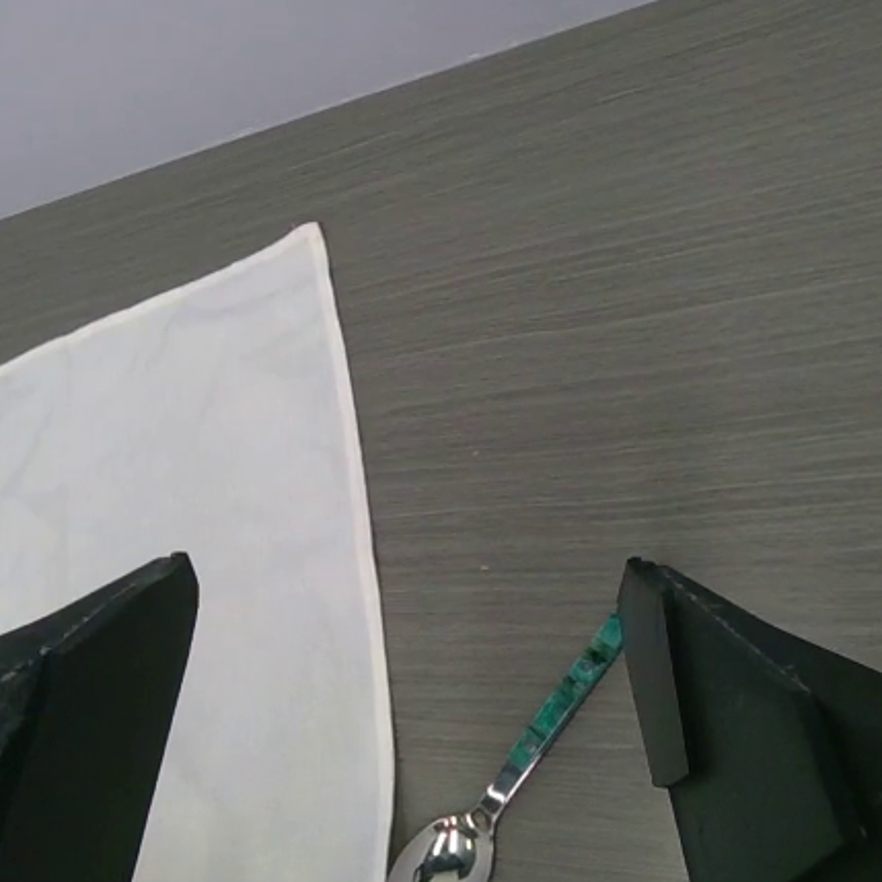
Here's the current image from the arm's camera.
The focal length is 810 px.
Quick check: the napkin at (184, 424) or the spoon at (441, 874), which is closer to the claw? spoon
In this wrist-cam shot, is the teal handle at (586, 671) on the left or the right side of the fingers? right
Would a 4cm advance of the TCP along its approach vector fall short of the teal handle at (586, 671)? yes
